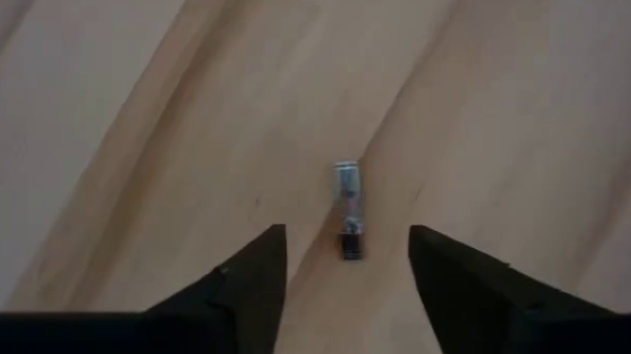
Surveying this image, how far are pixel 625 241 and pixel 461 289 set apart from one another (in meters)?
0.175

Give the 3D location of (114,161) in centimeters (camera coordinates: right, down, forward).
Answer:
(-7.8, -0.6, 13.1)

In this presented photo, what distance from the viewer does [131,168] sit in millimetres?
133

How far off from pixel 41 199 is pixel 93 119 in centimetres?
3.6

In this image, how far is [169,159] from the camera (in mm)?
135

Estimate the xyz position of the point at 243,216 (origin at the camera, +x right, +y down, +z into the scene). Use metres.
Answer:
(-0.030, 0.017, 0.143)

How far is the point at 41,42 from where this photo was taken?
124mm

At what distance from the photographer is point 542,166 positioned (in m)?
0.169

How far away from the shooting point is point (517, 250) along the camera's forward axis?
171 mm

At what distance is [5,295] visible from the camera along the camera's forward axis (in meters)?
0.128

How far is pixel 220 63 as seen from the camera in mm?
136

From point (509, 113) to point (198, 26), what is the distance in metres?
0.145

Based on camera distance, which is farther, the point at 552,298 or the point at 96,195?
the point at 96,195

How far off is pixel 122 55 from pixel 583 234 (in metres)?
0.234

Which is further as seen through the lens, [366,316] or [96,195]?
[366,316]

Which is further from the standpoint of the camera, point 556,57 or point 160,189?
point 556,57

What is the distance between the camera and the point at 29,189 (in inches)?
4.98

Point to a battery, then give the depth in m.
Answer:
(348, 211), 0.151 m
